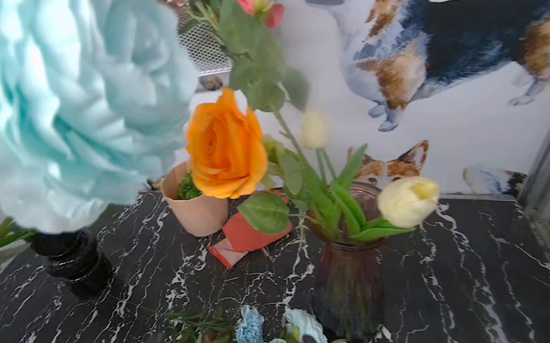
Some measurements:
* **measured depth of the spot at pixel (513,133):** 58.6 centimetres
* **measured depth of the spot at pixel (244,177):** 21.0 centimetres
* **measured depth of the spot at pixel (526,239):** 55.4 centimetres
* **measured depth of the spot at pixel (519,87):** 54.1 centimetres
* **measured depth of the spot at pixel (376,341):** 45.3 centimetres
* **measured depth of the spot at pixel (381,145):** 64.0 centimetres
